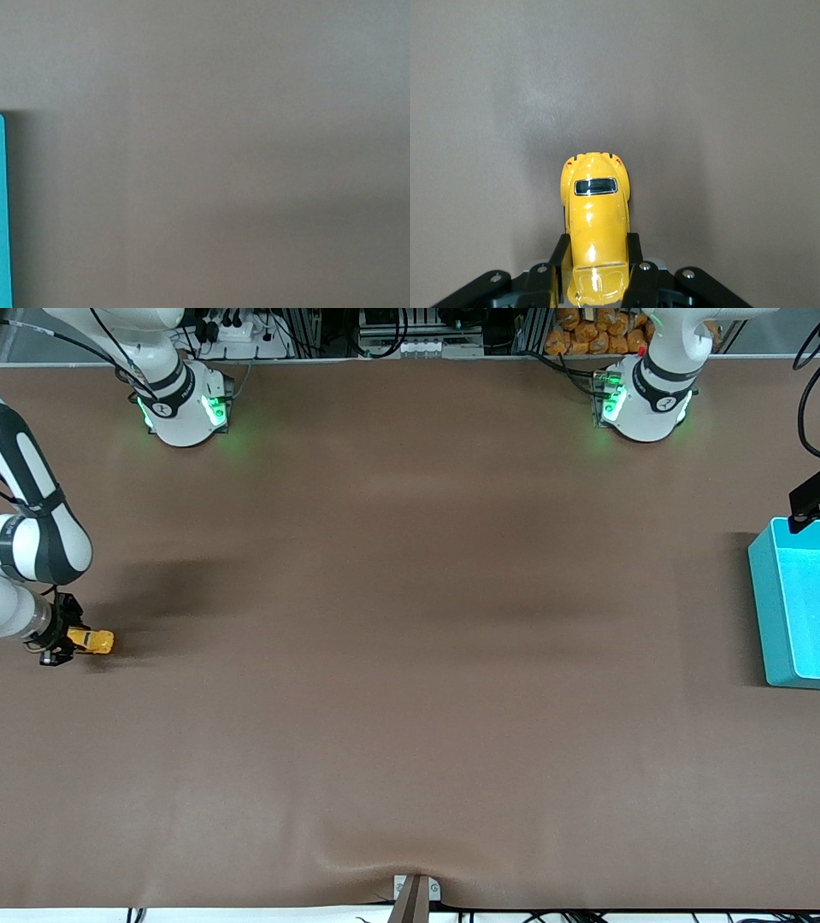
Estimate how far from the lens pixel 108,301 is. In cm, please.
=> 61.9 cm
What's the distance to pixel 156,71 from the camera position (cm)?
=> 59.3 cm
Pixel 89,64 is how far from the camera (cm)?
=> 58.4 cm
